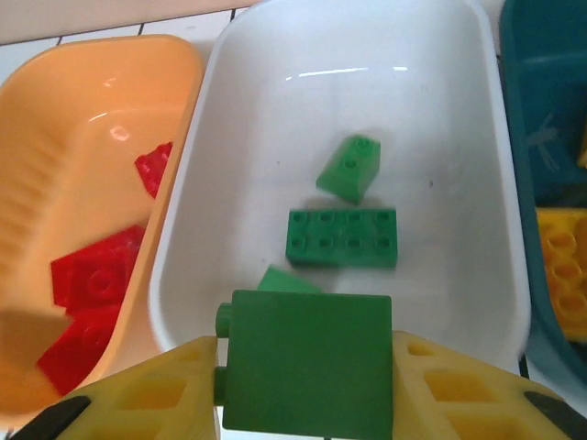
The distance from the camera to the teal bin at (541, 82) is 24.2 centimetres.
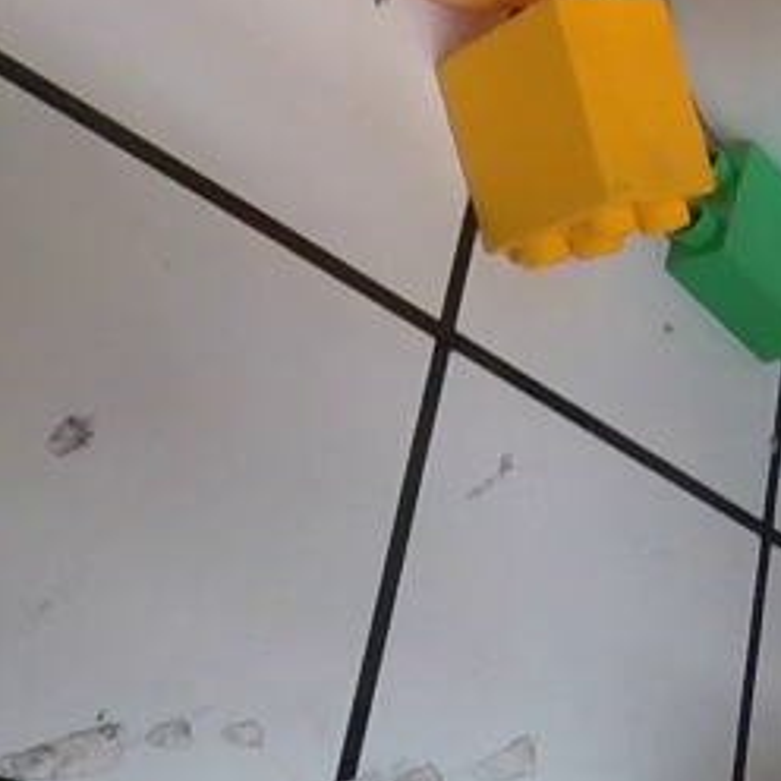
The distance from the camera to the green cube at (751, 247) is 26.5 centimetres.
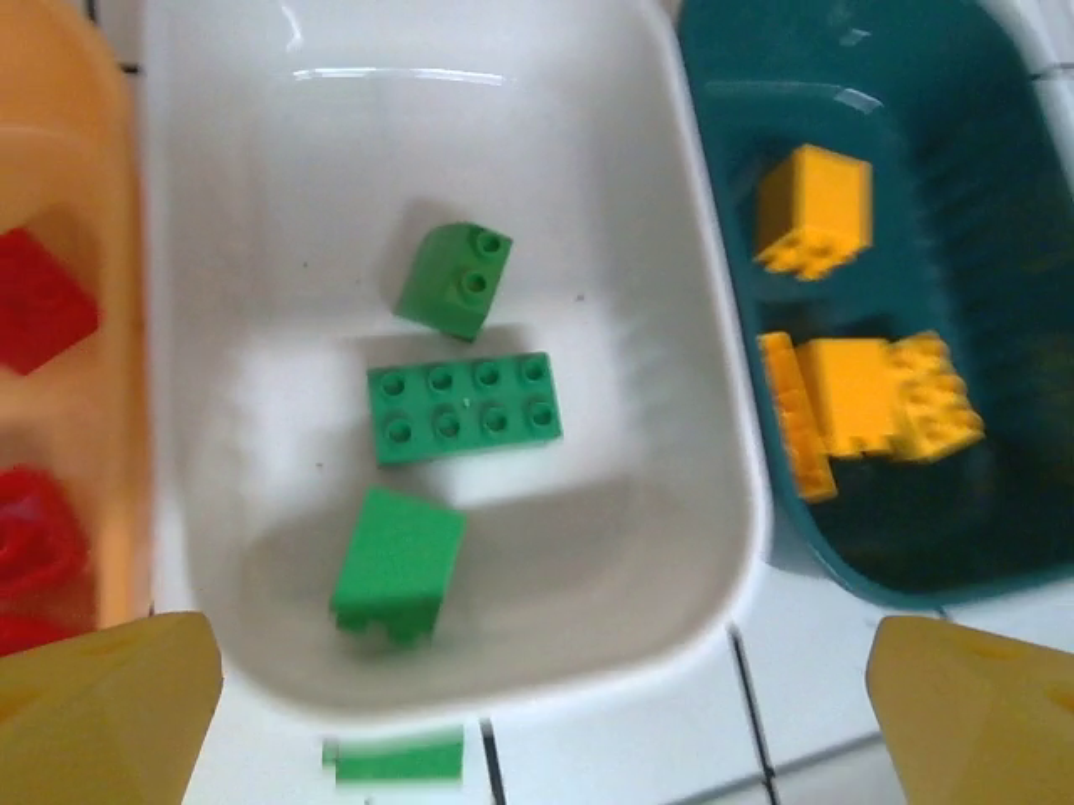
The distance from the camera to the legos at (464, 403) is 22.3 centimetres.
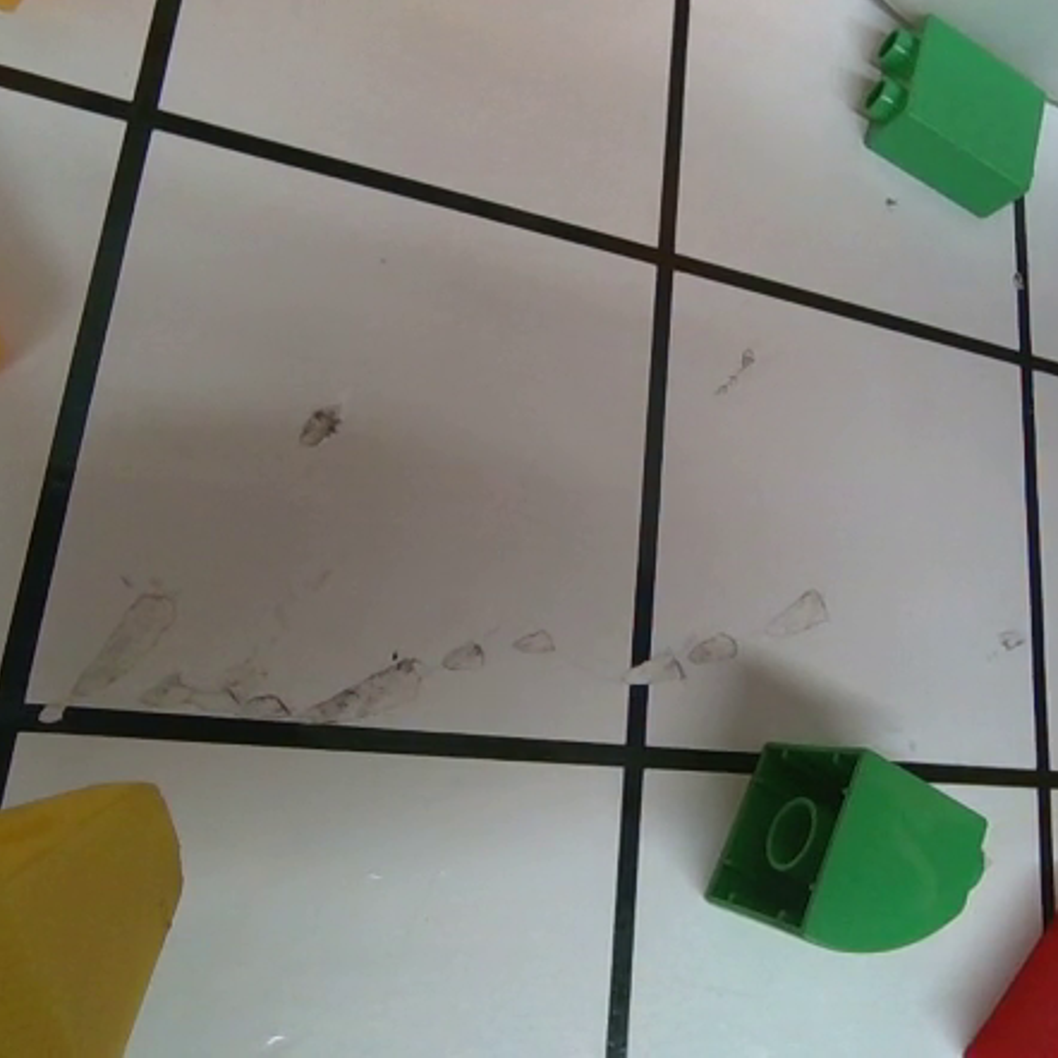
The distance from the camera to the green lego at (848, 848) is 15.0 centimetres.
